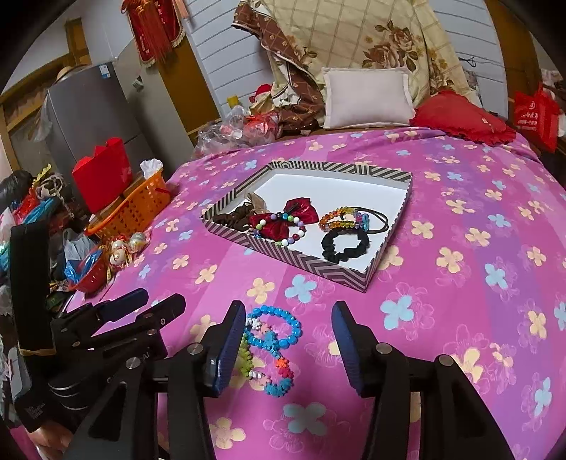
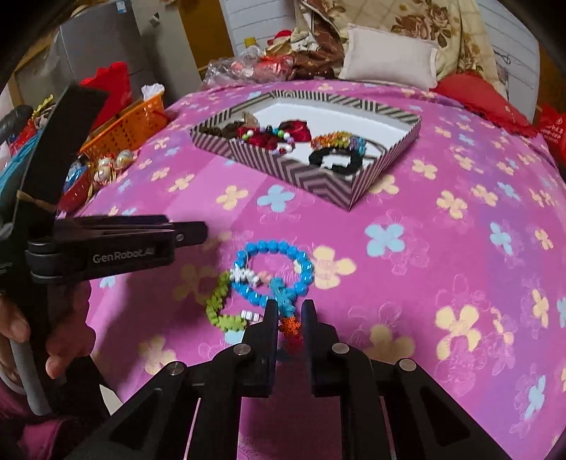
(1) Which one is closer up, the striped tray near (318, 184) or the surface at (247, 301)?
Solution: The surface at (247, 301)
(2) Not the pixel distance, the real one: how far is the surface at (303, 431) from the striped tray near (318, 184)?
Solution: 196 millimeters
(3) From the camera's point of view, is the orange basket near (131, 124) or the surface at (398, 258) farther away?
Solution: The orange basket near (131, 124)
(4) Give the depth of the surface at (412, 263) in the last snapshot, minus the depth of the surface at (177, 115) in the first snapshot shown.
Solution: -1074 millimeters
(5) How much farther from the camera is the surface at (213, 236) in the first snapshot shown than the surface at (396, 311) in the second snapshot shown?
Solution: 270 millimeters
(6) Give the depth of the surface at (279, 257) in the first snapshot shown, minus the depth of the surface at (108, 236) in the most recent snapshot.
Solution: 220 millimeters
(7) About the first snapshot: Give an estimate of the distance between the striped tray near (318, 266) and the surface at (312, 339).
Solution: 81 millimeters
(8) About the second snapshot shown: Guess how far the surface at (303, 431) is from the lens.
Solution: 99 millimeters
